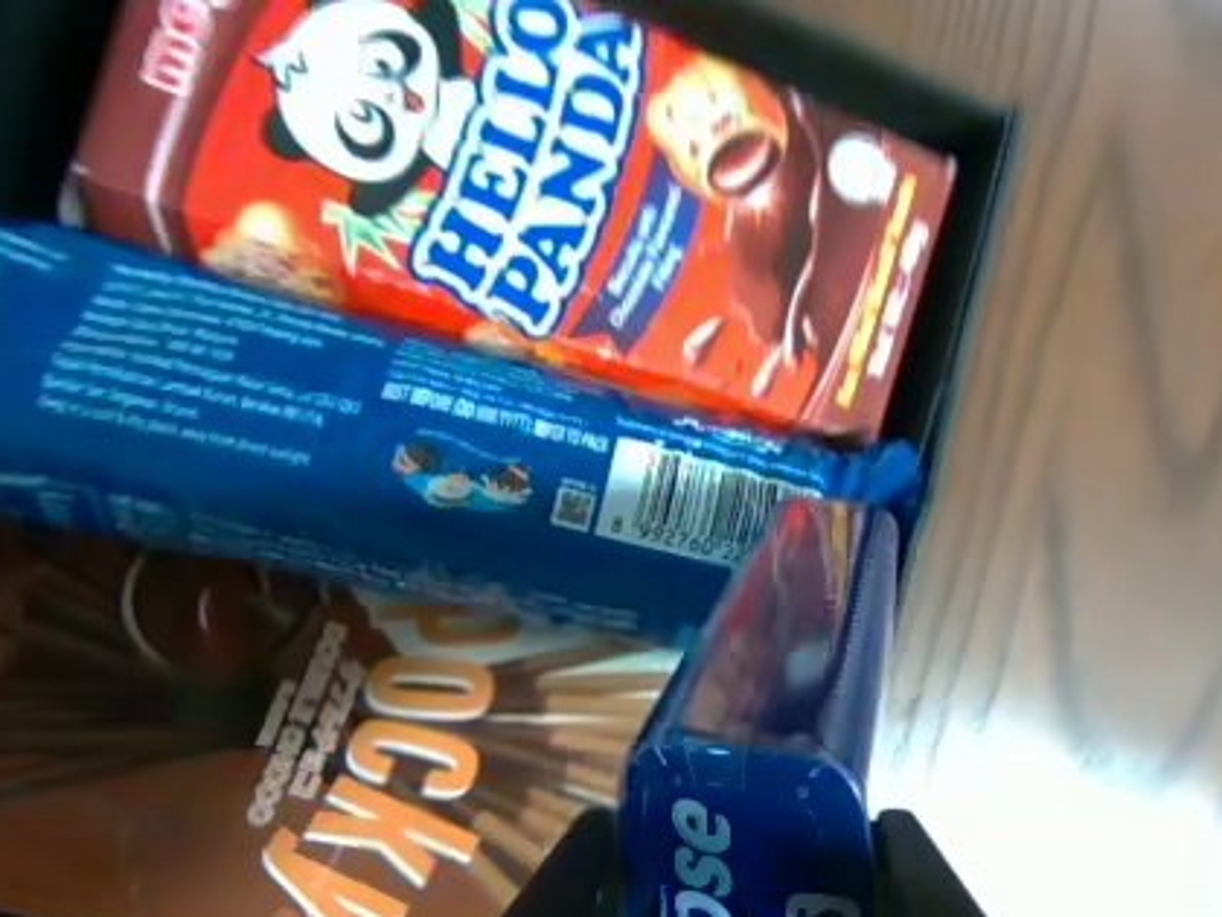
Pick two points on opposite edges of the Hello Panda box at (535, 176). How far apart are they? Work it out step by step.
True span ~ 14.2 cm
Edge pixels: (109, 53), (919, 287)
Span in pixels = sqrt((919 - 109)**2 + (287 - 53)**2) = 843 px
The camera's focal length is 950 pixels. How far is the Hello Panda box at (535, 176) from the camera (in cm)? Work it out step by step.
Distance from the camera = focal length * true span / span in pixels = 950 * 14.2 / 843 = 16.0 cm
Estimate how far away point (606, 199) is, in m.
0.17
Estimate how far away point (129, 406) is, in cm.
13.9
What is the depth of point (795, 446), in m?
0.17
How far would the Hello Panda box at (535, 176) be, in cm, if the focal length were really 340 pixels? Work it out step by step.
Distance from the camera = focal length * true span / span in pixels = 340 * 14.2 / 843 = 5.7 cm
